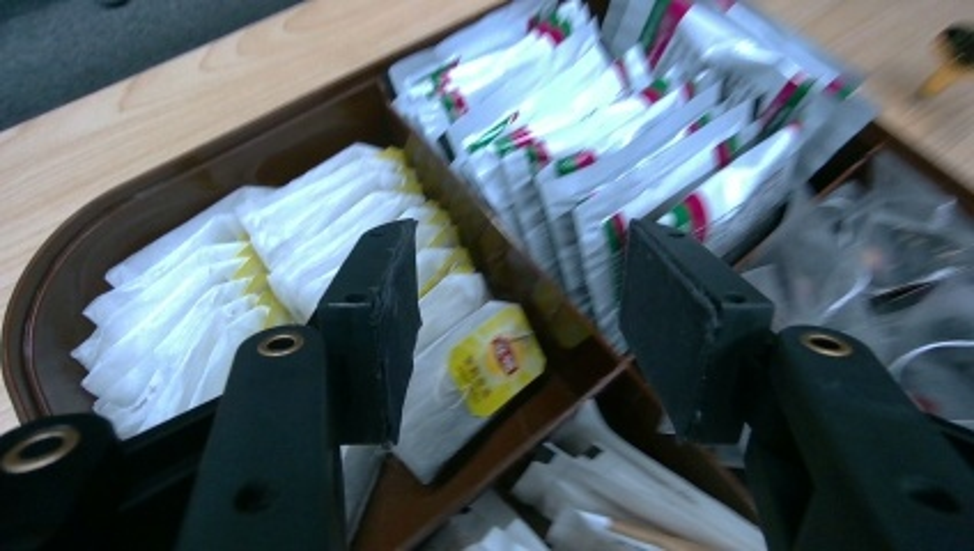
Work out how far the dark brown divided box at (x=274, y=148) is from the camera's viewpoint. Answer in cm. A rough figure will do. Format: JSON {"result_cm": 17}
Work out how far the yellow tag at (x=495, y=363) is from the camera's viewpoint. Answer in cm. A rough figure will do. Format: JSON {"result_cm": 16}
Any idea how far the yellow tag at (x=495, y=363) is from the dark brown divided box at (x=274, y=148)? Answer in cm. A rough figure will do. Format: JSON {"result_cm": 10}
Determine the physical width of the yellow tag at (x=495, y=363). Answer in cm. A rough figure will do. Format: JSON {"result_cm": 3}
